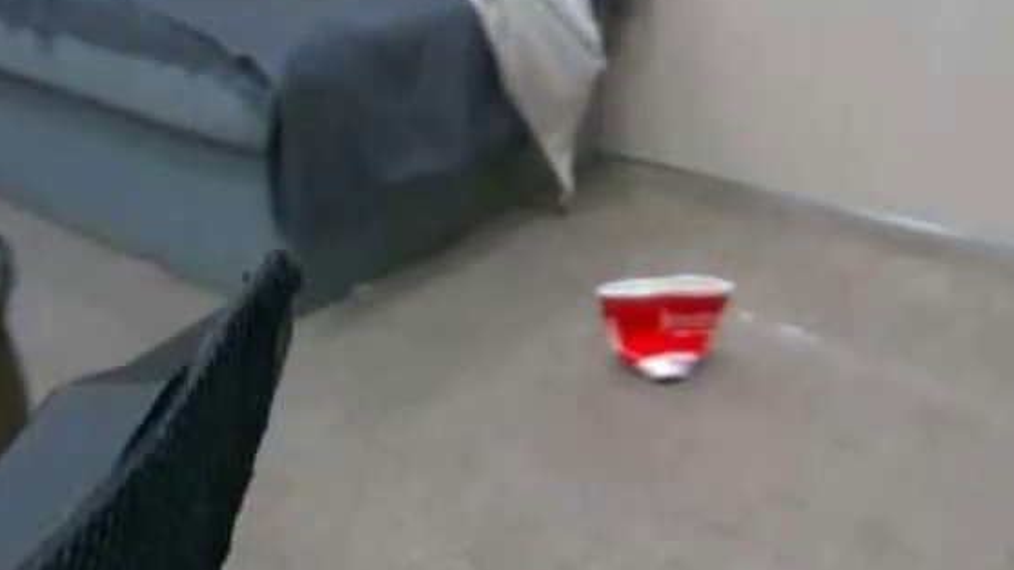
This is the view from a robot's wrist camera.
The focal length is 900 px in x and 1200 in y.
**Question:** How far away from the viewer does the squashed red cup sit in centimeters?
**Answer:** 103.8 centimetres

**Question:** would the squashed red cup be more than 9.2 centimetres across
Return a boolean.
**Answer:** true

